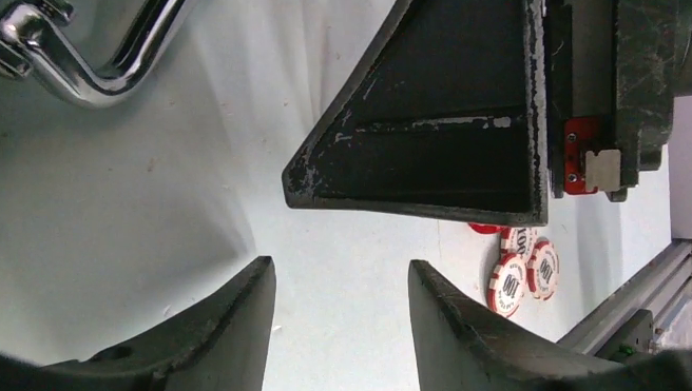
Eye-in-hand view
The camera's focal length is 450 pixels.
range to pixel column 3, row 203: 4.4 in.
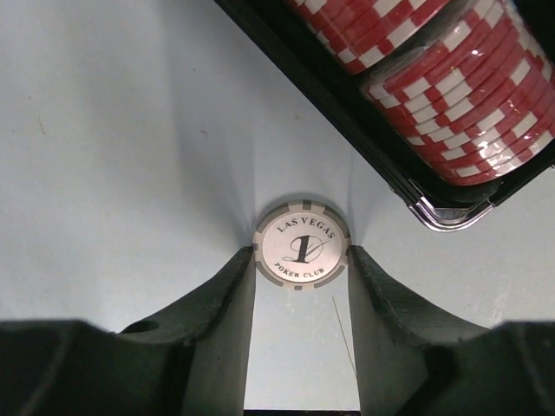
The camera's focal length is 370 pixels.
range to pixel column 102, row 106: 5.1 in.
